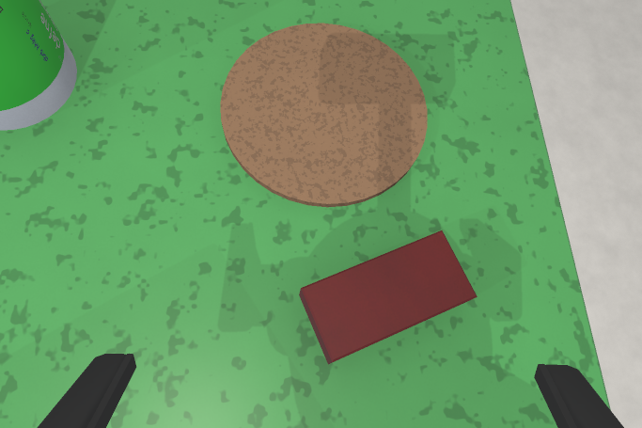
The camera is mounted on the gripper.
Find the gripper displacement, left-right and up-down in the camera view, that aligns it with the coaster at pixel (323,115). Answer: 0.6cm left, 1.5cm up
How much lateral travel brings the tool tip in line with the block at pixel (385,295)? Answer: 2.1cm right
Please tell me the depth of the block at pixel (385,295) as seen from the camera. Answer: 19.2cm
from the fingertips, is point (15,92) under 10cm away Answer: no
Tell me the distance from the viewpoint to the coaster at pixel (323,115). Answer: 23.1cm
